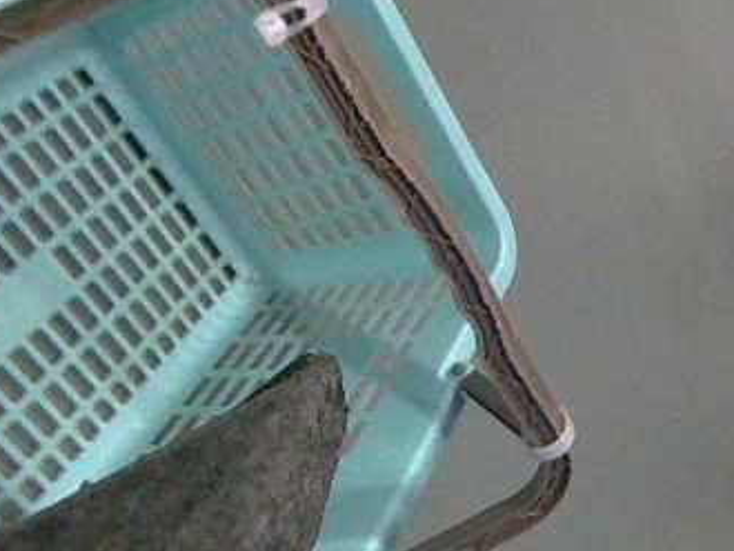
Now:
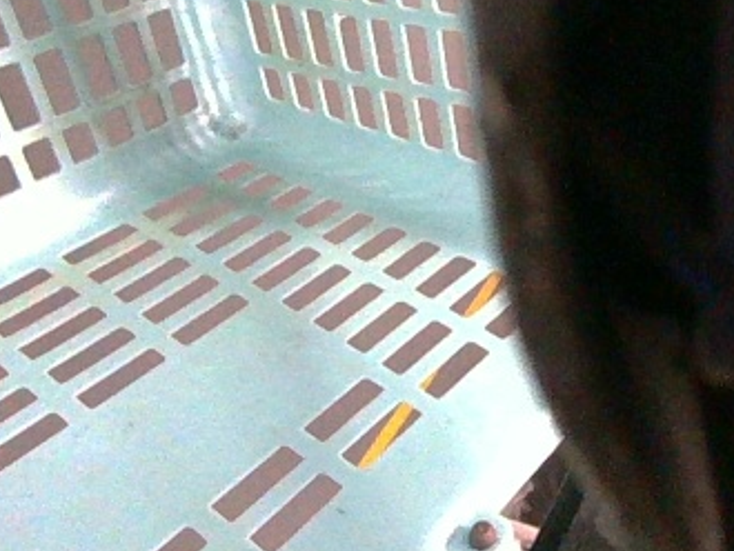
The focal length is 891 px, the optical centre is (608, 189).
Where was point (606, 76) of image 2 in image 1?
moved
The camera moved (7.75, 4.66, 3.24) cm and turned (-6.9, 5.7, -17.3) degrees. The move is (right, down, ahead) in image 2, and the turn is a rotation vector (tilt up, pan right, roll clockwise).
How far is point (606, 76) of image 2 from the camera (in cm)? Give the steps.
Match in image 1: it moved, so can't triangulate
Depth by eye ≈ 6.5 cm
